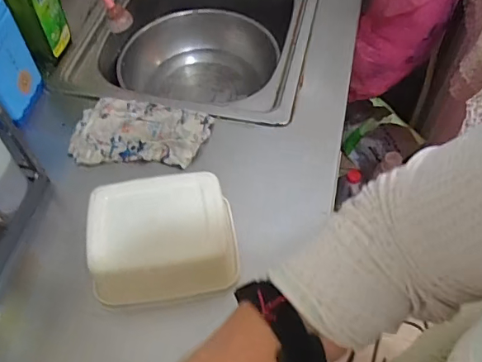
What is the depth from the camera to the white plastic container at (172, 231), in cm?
59.9
